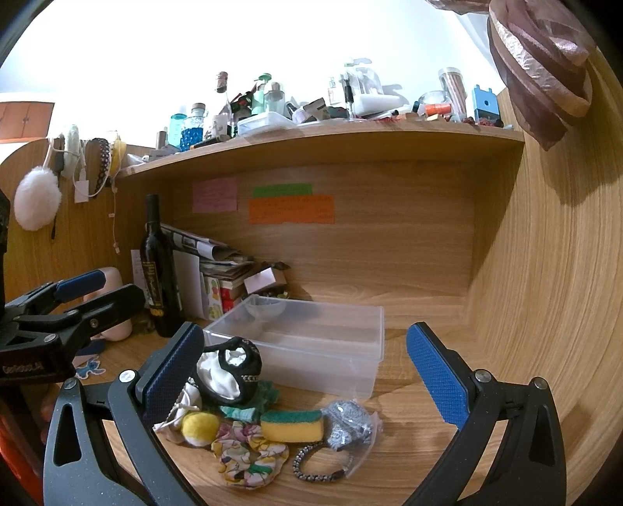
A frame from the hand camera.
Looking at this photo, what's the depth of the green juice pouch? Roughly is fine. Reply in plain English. The camera can't see the green juice pouch from here.
Estimate the distance from the camera to point (489, 310). Roughly is fine. Reply in plain English. In this image, the depth of point (489, 310) is roughly 32 cm.
How far into the scene is the floral scrunchie, counting from the camera? Roughly is fine. Reply in plain English. Looking through the camera, the floral scrunchie is about 18 cm away.
Checking: how far is the dark wine bottle from my camera right now? Roughly is fine. Reply in plain English. The dark wine bottle lies at roughly 39 cm from the camera.
